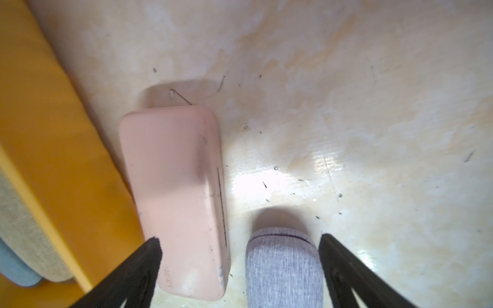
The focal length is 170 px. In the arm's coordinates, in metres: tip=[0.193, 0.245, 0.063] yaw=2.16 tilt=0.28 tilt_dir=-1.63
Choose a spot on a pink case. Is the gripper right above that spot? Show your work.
Pink case: pixel (168, 138)
Where the gripper would land: (258, 192)
Error right in the picture: about -0.060 m
Error up in the picture: about 0.049 m
Picture right, in the arm's axes = (cos(yaw), sin(yaw)) = (cos(2.16), sin(2.16)) = (-0.556, 0.831)
Picture up, in the arm's axes = (-sin(yaw), cos(yaw)) = (-0.831, -0.556)
Move = error right * picture right + error up * picture up = -0.060 * (-0.556, 0.831) + 0.049 * (-0.831, -0.556) = (-0.007, -0.077) m
New position = tip + move = (0.193, 0.245) + (-0.007, -0.077) = (0.186, 0.168) m
Length of the move = sqrt((-0.007)^2 + (-0.077)^2) = 0.077 m
Lined up (within 0.02 m)? 0.077 >= 0.02, so no
